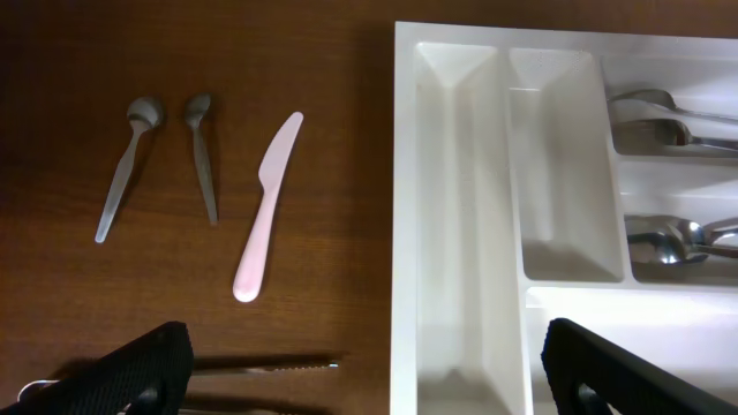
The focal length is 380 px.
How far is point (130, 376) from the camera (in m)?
0.07
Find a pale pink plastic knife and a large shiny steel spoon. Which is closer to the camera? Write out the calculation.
Pale pink plastic knife: at (249, 274), depth ≈ 30.4 cm
Large shiny steel spoon: at (144, 110), depth ≈ 33.5 cm
Depths: 30.4 < 33.5
Answer: pale pink plastic knife
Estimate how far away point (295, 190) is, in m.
0.33
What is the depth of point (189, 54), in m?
0.36
